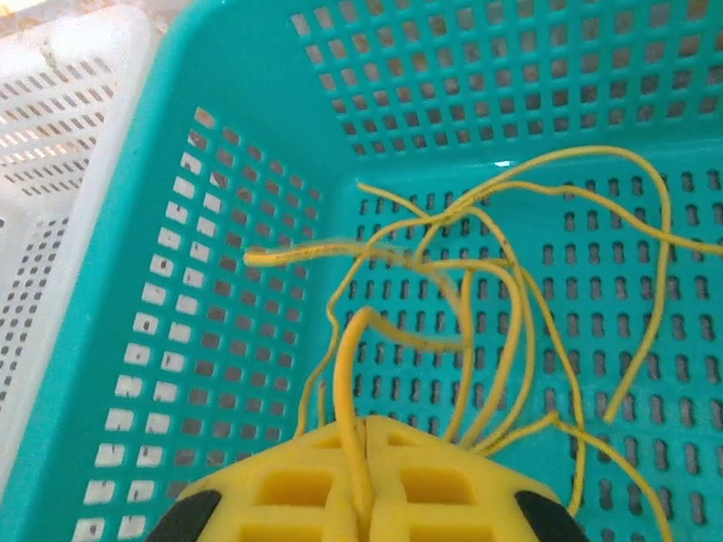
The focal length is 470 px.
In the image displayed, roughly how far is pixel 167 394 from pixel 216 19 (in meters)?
0.144

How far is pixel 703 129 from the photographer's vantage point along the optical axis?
18.4 centimetres

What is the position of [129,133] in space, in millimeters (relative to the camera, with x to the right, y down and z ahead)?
(-86, -51, 171)

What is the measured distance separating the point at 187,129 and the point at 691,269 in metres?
0.200

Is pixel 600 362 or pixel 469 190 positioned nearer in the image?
pixel 600 362

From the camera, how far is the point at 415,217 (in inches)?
9.00

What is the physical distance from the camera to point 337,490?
0.214 feet

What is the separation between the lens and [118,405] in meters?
0.150

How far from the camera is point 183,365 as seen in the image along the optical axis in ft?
0.560

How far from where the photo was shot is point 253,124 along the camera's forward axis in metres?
0.202

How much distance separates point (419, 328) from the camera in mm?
214

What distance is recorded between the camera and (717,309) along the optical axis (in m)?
0.167

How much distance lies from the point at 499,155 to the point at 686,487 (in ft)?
0.486

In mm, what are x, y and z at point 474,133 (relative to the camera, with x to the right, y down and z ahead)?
(52, -63, 212)

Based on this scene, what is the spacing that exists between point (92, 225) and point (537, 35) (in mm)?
173

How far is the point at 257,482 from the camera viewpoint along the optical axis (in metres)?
0.067

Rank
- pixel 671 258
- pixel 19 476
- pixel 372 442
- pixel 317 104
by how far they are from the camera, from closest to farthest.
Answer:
pixel 372 442 < pixel 19 476 < pixel 671 258 < pixel 317 104

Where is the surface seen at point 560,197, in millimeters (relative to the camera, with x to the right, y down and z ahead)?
(88, -32, 204)

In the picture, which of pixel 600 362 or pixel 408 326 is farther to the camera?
pixel 408 326

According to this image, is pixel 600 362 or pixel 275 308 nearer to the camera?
pixel 600 362

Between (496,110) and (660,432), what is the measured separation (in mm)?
139

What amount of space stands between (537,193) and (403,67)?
0.266 feet

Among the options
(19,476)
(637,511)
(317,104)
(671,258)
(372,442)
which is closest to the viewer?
(372,442)
